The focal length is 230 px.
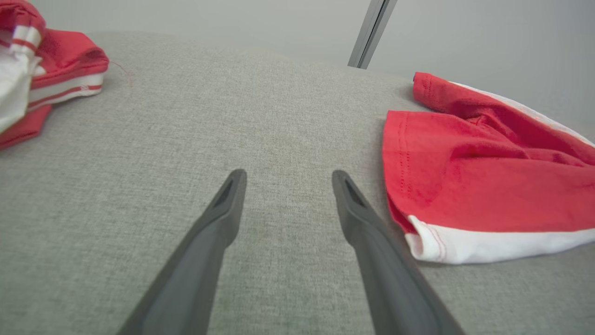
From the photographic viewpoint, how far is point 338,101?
242mm

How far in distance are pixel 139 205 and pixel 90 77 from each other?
0.13 meters

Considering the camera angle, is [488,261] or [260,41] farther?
[260,41]

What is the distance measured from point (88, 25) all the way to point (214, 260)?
2.748ft

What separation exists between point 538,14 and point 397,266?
33.69 inches

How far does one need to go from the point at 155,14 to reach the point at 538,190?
77.6 cm

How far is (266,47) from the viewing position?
607 mm

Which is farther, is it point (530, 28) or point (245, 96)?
point (530, 28)

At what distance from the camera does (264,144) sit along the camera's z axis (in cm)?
17.5

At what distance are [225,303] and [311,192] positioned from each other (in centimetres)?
7.8

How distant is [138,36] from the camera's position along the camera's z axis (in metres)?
0.29

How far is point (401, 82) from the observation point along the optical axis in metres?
0.31

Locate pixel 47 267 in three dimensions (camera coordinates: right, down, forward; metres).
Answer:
(-0.118, 0.050, 0.100)

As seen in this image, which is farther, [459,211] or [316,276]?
[459,211]

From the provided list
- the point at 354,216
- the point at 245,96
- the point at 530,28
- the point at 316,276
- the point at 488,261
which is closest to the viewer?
the point at 354,216

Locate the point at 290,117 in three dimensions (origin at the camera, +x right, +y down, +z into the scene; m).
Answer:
(-0.006, -0.039, 0.205)

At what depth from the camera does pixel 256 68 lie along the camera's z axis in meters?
0.27

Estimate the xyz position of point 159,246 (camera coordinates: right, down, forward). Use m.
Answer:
(-0.070, 0.044, 0.114)

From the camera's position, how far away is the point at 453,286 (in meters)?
0.13

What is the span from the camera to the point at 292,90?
0.794 feet

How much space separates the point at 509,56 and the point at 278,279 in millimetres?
858

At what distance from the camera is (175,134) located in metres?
0.17

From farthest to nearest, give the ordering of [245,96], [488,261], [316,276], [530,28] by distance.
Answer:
[530,28] > [245,96] > [488,261] > [316,276]
